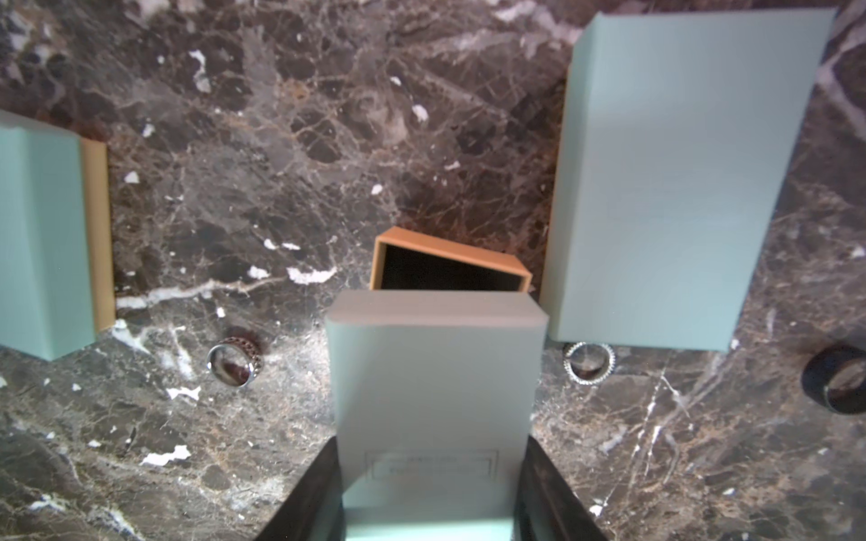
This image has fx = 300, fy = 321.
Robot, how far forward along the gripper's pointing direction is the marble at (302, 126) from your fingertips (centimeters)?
5.9

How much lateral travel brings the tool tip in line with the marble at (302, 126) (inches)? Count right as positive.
-1.8

